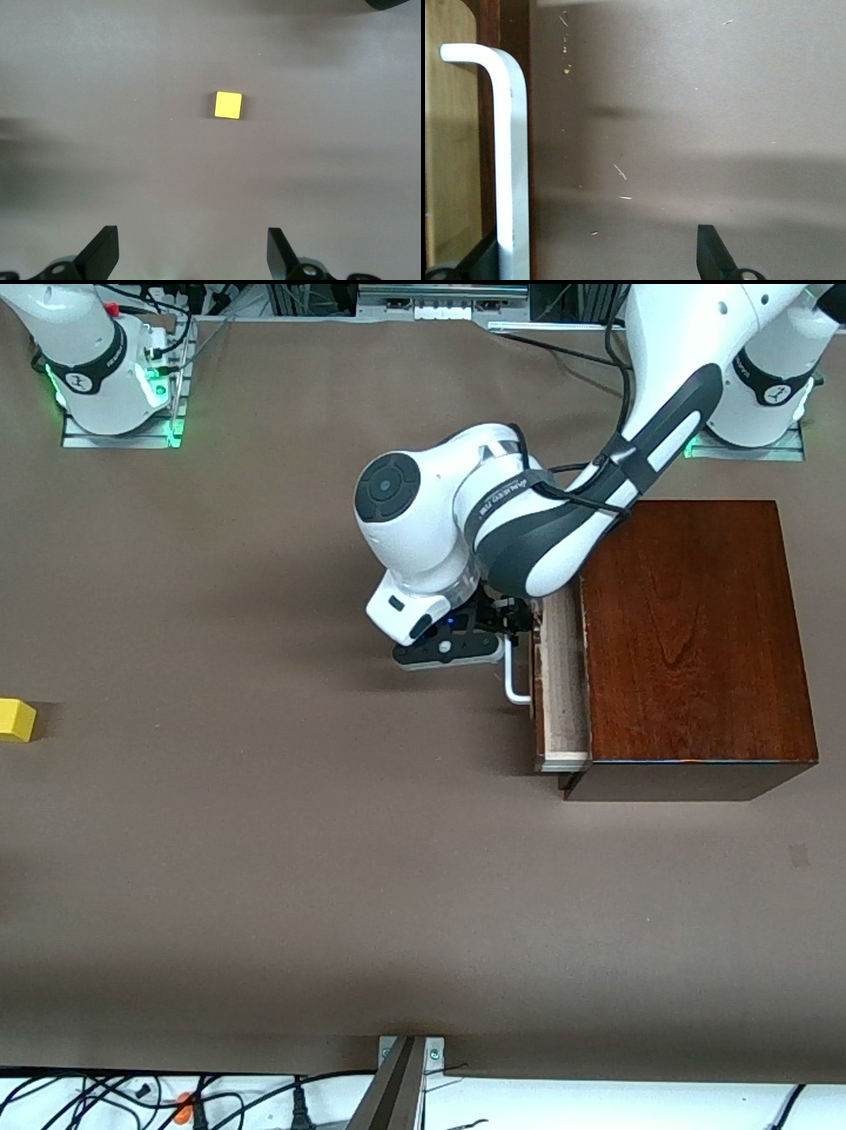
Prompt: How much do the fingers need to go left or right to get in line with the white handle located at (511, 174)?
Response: 3.5 centimeters left

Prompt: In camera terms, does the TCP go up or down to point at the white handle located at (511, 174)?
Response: Up

